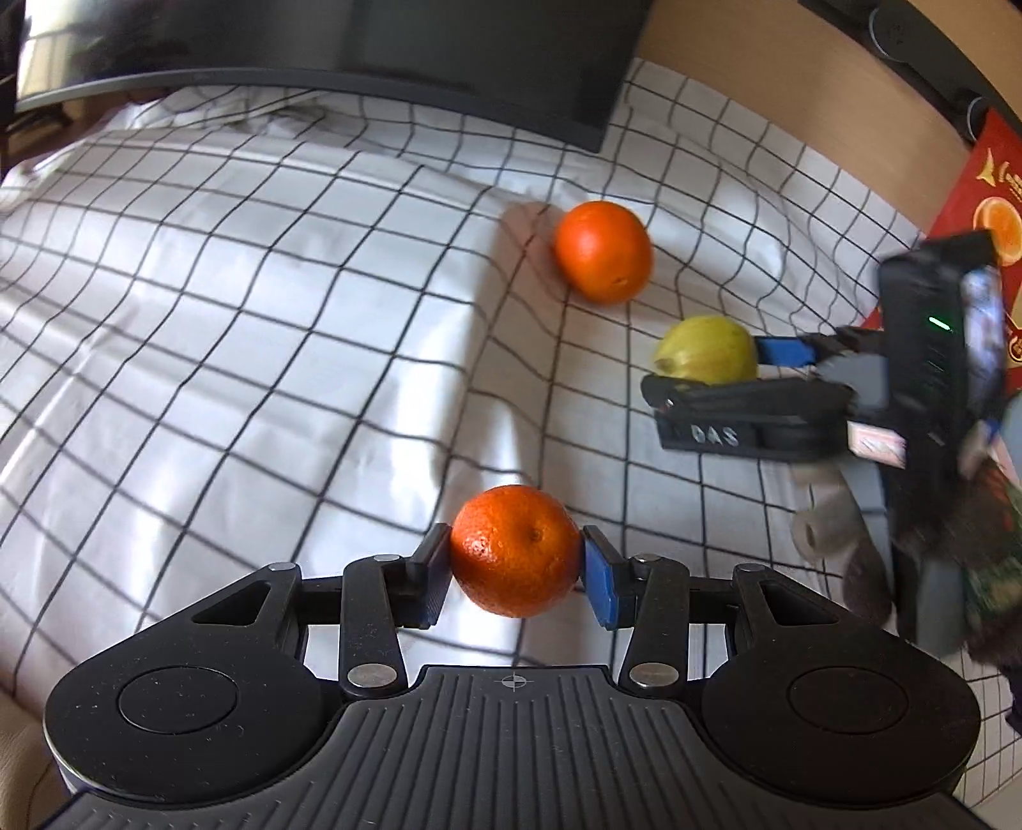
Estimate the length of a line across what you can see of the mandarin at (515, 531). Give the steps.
Physical size ≈ 3.9 cm
Opposite edges: (515, 484), (515, 617)
Size in pixels = 617 - 484 = 133 px
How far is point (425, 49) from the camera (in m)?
0.26
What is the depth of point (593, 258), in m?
0.29
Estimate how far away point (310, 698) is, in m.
0.05
